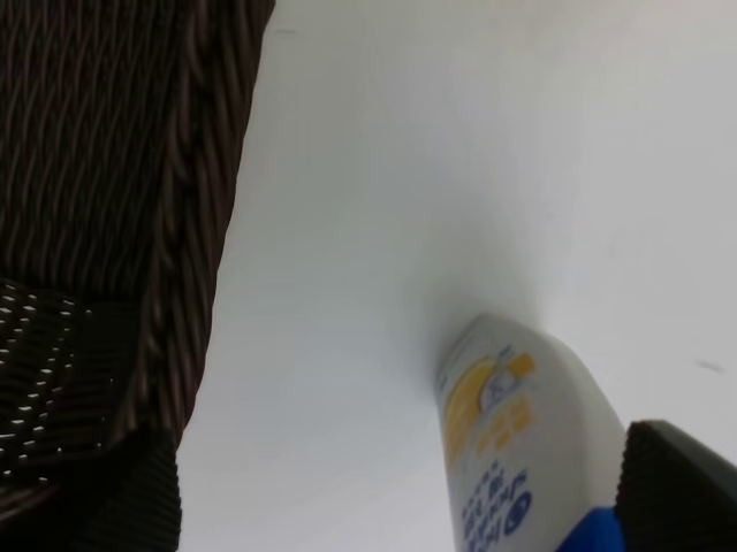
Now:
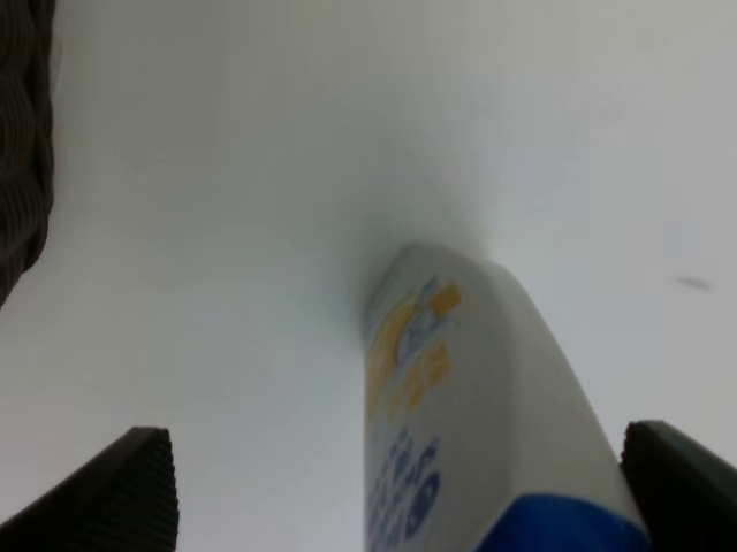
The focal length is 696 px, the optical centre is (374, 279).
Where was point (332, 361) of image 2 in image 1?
[408, 405]
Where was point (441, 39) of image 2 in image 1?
[523, 160]
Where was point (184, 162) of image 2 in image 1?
[312, 237]
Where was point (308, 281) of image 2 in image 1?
[396, 337]
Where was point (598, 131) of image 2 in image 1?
[641, 239]
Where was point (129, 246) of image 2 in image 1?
[259, 298]
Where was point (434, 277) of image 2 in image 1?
[509, 346]
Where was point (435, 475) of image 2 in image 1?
[527, 493]
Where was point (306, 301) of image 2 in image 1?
[393, 354]
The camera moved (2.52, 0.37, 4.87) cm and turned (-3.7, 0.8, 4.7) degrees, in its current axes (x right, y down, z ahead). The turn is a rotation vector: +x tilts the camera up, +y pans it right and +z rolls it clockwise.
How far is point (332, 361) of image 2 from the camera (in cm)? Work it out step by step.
In image 1: (408, 405)
Lens distortion: small
Without the rotation = (408, 405) rotated by (3.7, -0.8, -4.7) degrees = (406, 356)
Parallax in x = 406 − 332 = 74 px
Pixels from centre = 406 − 374 = 32 px
Depth = (focal length × move right − pixels from centre × move ahead) / parallax = (696 × 2.52 − 32 × 4.87) / 74 = (1753.92 − 155.84) / 74 = 1598.08 / 74 = 21.6 cm
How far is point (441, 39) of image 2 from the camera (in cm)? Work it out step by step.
In image 1: (523, 160)
Lens distortion: small
Without the rotation = (523, 160) rotated by (3.7, -0.8, -4.7) degrees = (503, 102)
Parallax in y = 102 − 39 = 63 px
Pixels from centre = 102 − 279 = -177 px
Depth = (focal length × move down − pixels from centre × move ahead) / parallax = (696 × 0.37 − (-177) × 4.87) / 63 = (257.52 − (-861.99)) / 63 = 1119.51 / 63 = 17.8 cm
